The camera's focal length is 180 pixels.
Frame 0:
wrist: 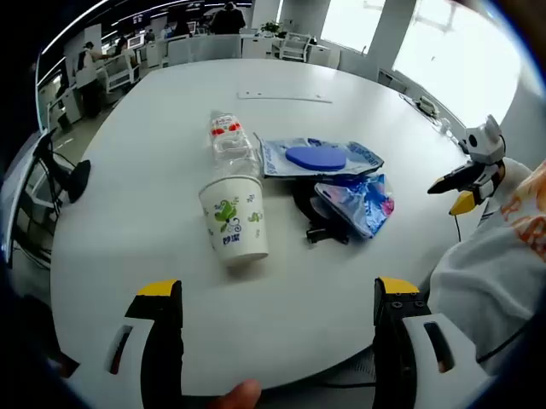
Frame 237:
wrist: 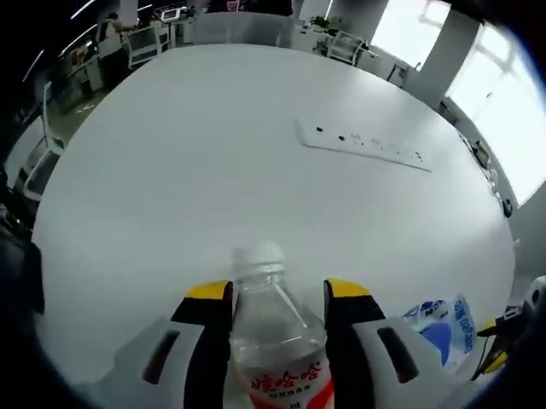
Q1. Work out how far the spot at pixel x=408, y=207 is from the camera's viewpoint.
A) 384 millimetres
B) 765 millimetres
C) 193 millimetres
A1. C

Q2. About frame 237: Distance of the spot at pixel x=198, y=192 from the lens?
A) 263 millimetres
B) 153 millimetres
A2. B

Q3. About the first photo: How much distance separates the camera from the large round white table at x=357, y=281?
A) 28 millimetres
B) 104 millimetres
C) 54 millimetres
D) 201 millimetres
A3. D

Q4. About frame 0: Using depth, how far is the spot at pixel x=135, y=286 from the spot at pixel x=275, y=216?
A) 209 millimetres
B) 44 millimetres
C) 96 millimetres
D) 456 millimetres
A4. A

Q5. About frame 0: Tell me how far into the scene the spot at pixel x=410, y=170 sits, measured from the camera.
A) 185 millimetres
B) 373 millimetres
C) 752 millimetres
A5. B

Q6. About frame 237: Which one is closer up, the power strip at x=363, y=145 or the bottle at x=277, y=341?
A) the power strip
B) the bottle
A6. B

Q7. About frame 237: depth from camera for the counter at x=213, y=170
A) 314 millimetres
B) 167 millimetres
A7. B

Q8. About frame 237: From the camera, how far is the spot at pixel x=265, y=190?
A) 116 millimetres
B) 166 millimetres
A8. B

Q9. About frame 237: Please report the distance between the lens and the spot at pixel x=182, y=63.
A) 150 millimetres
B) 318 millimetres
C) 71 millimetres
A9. B

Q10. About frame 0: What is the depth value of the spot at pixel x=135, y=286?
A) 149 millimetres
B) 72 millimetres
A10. A

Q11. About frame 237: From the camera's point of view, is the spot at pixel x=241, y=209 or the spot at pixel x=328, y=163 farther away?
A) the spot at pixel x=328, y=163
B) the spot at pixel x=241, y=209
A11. A

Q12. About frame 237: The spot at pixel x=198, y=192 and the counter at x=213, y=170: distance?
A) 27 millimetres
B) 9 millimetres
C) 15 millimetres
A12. A

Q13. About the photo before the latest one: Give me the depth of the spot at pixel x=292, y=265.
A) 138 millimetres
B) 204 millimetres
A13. B

